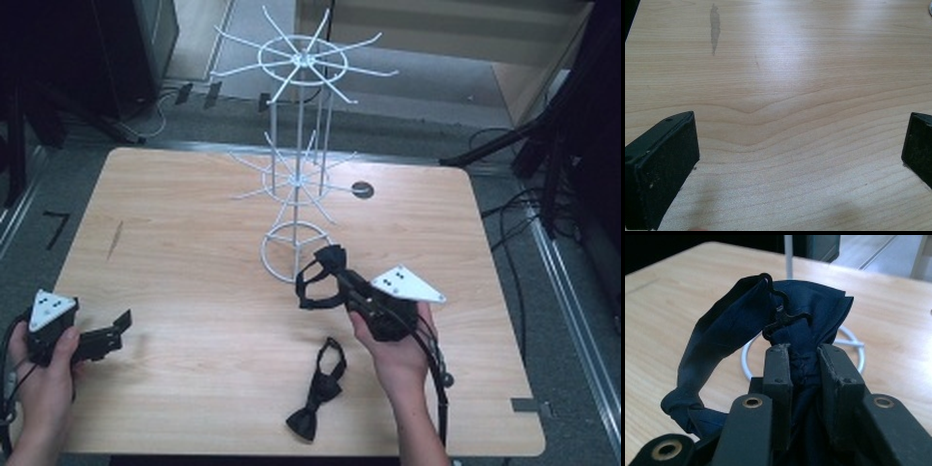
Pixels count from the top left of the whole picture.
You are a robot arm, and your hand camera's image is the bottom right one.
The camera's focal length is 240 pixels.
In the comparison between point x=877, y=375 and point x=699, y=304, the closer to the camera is point x=877, y=375.
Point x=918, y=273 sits 136.3 centimetres from the camera.
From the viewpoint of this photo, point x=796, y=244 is 147.2 centimetres away.
